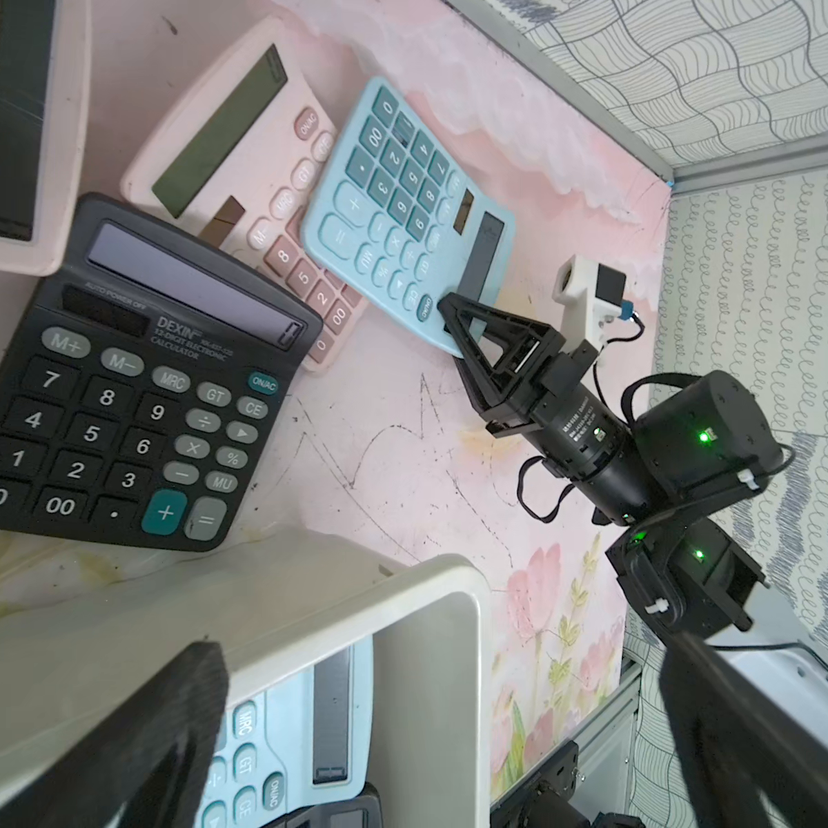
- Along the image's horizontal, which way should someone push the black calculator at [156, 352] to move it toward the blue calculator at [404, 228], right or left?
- right
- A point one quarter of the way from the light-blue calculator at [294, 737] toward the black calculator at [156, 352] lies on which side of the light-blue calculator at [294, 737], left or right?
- left
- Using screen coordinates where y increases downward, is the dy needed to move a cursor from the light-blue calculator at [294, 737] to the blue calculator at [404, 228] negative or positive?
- negative
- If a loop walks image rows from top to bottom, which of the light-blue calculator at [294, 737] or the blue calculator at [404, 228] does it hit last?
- the light-blue calculator
